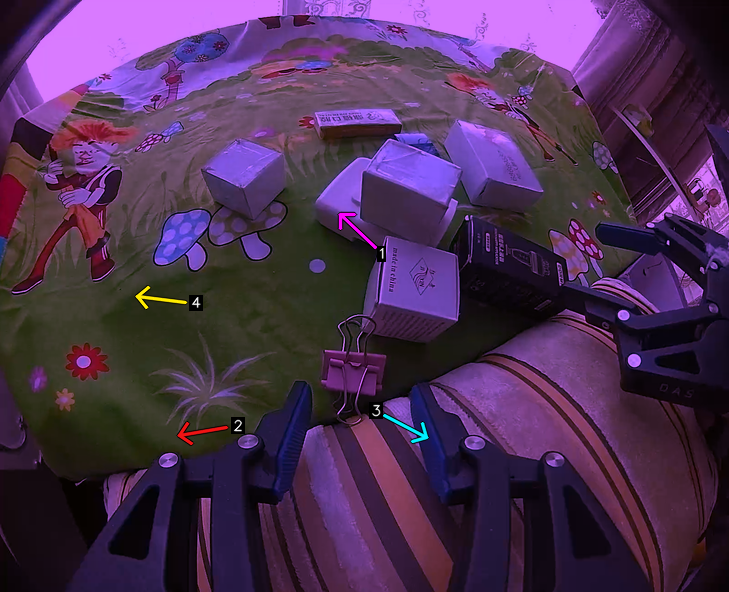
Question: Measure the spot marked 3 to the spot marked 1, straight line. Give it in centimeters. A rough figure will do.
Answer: about 13 centimetres

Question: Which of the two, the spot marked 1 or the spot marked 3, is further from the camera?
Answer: the spot marked 1

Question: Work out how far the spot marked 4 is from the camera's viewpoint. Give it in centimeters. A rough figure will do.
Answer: about 15 centimetres

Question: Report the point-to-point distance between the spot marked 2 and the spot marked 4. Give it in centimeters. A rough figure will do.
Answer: about 10 centimetres

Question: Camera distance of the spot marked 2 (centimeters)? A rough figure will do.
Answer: about 13 centimetres

